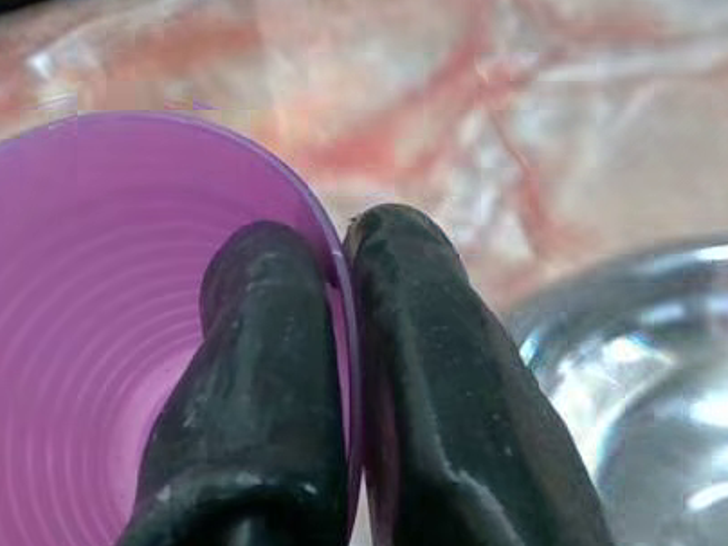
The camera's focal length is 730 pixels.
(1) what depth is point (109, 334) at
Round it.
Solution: ~5 in
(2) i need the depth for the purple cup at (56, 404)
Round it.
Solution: ~5 in
